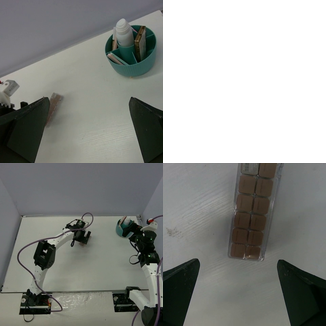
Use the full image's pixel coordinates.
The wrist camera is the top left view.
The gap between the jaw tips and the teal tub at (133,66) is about 26 centimeters.
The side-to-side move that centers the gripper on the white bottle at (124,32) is 9 centimeters right.
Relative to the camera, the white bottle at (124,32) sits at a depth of 33 centimeters.
